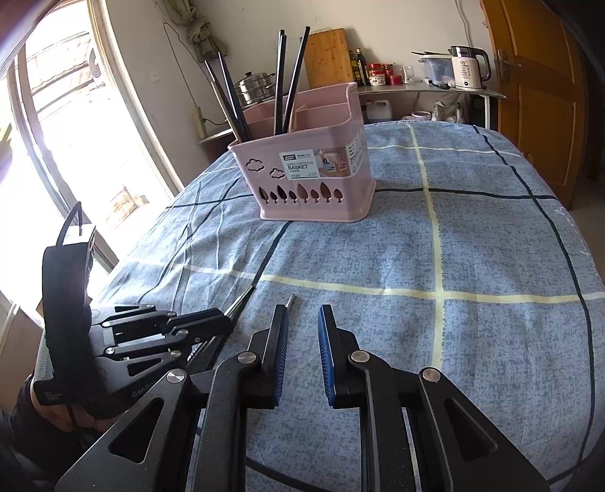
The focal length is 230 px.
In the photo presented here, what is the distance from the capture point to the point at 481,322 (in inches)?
4.97

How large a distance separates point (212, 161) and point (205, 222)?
4.441 ft

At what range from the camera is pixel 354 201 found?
24.1 cm

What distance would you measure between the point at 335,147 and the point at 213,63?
184.8 centimetres

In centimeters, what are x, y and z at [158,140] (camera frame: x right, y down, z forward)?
(-84.8, -67.7, 107.6)

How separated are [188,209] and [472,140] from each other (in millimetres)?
578

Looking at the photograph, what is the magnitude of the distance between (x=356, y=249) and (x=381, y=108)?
4.475 feet

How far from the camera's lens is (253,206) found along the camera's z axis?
0.338 metres

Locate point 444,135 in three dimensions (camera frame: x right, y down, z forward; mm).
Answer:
(289, -239, 358)

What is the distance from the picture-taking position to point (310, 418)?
124mm

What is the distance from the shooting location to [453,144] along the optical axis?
12.91 inches

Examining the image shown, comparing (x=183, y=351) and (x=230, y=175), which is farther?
(x=230, y=175)

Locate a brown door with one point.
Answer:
[529,95]

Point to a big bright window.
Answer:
(57, 144)

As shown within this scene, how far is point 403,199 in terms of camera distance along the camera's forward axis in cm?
25.1

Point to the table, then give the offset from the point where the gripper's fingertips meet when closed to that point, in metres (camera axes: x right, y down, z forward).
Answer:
(492, 246), offset (0.176, -0.044, 0.033)

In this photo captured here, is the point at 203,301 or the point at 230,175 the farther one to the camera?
the point at 230,175

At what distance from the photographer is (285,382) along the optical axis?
0.485 ft

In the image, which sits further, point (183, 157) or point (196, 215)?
point (183, 157)

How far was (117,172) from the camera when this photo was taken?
270.5cm
